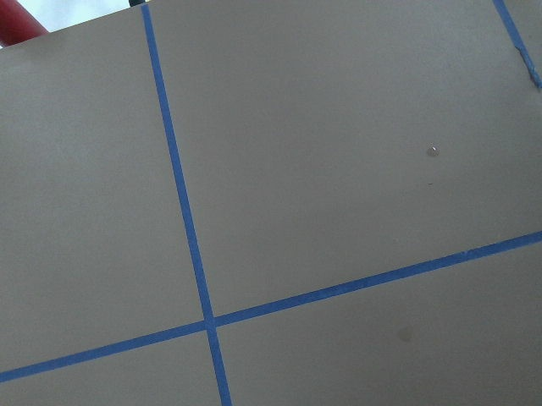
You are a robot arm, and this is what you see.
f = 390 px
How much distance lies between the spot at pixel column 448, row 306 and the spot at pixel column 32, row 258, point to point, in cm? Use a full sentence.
Going straight from the spot at pixel column 448, row 306 to the spot at pixel column 32, row 258 covers 44.9 centimetres.

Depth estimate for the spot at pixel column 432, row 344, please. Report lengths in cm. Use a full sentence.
The spot at pixel column 432, row 344 appears at a camera distance of 38.1 centimetres.

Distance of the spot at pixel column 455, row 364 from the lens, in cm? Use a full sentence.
From the viewpoint of this photo, the spot at pixel column 455, row 364 is 37.5 centimetres away.

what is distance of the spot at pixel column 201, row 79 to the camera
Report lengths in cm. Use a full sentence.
The z-distance from the camera to the spot at pixel column 201, row 79 is 46.7 centimetres.

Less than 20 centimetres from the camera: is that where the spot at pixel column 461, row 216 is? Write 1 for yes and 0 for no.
0

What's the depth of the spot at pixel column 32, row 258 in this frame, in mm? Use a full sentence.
The spot at pixel column 32, row 258 sits 444 millimetres from the camera.

